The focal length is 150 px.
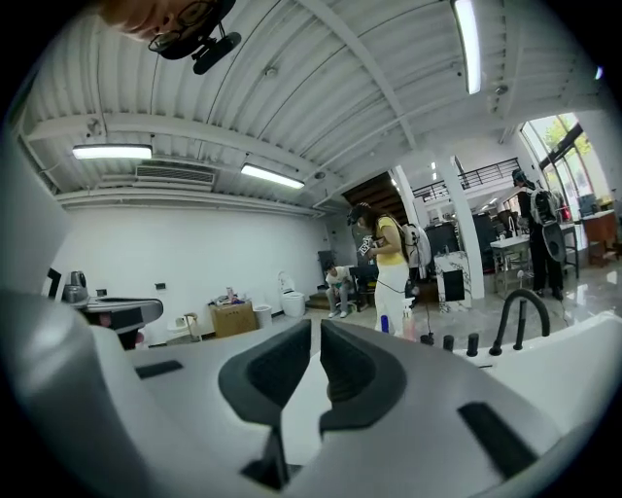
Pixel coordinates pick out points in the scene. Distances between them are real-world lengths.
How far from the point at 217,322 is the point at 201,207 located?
2.151 metres

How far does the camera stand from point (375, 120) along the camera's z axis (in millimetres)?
1694

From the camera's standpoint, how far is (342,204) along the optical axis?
447.3 centimetres

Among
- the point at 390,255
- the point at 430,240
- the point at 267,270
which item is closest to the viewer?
the point at 390,255

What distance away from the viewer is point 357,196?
12.368ft

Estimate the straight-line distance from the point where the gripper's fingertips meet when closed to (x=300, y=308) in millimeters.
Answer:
3276

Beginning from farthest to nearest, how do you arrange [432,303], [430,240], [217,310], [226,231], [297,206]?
[297,206], [226,231], [430,240], [432,303], [217,310]

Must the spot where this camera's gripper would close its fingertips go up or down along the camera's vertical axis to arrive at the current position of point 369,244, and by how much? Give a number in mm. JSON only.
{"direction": "up", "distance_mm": 101}

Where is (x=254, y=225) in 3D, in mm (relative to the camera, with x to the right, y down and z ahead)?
(-1460, -589, 3325)

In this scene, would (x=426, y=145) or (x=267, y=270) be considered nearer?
(x=426, y=145)

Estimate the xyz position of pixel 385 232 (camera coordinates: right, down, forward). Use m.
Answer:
(0.617, -0.149, 1.216)

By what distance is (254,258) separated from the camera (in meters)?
3.178

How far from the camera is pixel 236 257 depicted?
114.24 inches

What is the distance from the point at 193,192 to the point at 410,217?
13.550 ft

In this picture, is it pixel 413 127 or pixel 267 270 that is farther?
pixel 267 270

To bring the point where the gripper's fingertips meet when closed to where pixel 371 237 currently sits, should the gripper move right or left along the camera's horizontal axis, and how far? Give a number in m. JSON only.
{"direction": "right", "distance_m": 0.551}

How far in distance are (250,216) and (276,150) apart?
5.821 feet

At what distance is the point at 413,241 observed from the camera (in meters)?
1.251

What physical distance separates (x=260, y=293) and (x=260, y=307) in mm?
529

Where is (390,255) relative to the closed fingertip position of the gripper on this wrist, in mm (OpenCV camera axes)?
(709, -1, 1181)

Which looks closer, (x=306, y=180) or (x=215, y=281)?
(x=215, y=281)

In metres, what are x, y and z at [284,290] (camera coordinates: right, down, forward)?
(-0.748, 0.980, 3.429)

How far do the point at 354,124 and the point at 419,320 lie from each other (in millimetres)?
3030

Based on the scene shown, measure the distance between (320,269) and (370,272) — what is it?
7.613 ft

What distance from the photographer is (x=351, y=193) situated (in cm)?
376.8

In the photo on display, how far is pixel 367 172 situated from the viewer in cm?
279.3

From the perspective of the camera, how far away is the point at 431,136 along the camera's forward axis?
6.096 feet
